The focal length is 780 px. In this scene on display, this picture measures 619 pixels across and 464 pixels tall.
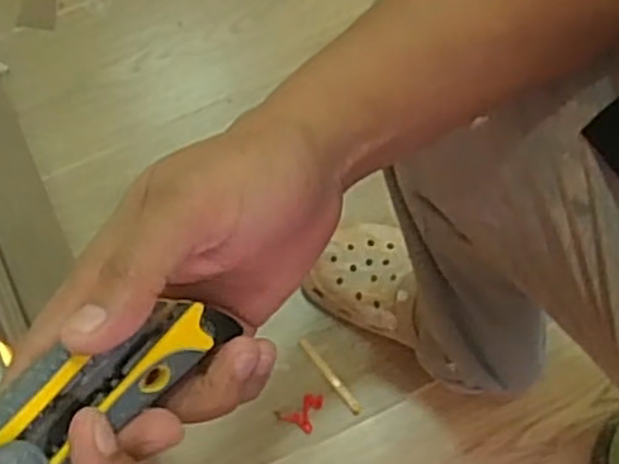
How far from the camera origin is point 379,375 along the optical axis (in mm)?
838

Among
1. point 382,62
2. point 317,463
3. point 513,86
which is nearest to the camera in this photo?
point 382,62

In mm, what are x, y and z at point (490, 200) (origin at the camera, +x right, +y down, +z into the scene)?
(106, -18, 462)

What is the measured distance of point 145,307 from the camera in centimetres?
25.8

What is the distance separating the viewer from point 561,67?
1.219 ft

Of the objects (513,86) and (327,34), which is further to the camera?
(327,34)

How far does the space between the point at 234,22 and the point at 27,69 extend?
0.859 feet

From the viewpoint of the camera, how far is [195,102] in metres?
0.924

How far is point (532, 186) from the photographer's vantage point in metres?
0.448

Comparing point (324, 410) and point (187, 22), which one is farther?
point (187, 22)

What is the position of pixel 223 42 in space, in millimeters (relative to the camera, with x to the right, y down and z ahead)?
(-105, -233, 955)

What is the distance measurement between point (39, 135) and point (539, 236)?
647mm

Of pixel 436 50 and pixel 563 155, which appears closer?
pixel 436 50

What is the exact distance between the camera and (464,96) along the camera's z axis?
0.355m

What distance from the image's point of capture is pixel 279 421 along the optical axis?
81.5 cm

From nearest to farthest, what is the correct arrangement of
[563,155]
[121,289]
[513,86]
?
[121,289] < [513,86] < [563,155]

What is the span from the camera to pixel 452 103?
13.87 inches

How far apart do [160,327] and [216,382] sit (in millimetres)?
29

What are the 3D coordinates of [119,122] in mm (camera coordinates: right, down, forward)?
(-224, -130, 914)

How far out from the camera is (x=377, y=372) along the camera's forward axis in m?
0.840

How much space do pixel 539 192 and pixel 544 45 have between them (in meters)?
0.112

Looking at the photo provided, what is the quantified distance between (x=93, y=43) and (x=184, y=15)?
0.391ft

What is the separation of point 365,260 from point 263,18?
35.0 cm
